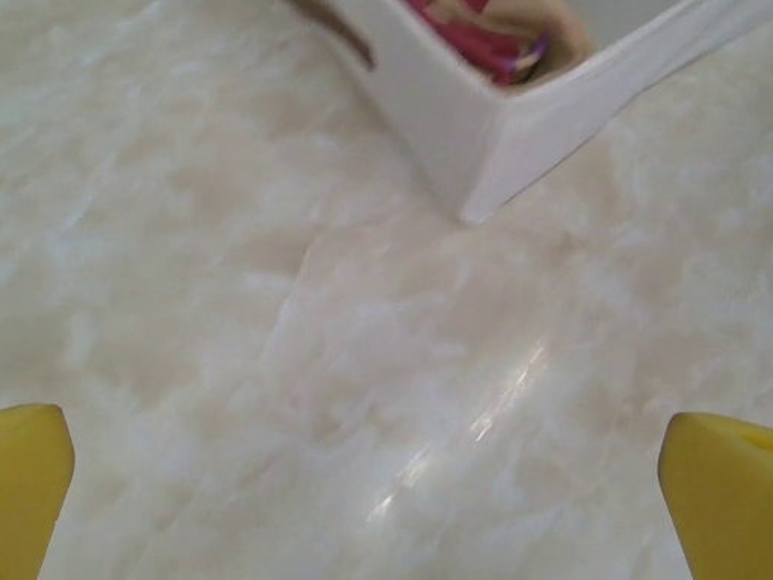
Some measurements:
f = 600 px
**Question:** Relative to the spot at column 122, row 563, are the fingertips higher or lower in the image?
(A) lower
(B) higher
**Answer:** B

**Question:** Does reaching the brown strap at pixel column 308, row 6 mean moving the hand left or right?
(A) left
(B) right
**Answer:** A

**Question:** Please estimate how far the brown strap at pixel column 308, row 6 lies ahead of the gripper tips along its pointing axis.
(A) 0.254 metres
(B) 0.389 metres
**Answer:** A

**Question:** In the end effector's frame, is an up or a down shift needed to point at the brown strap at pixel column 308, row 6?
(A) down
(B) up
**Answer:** B

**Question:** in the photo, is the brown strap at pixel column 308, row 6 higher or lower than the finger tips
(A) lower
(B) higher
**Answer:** B

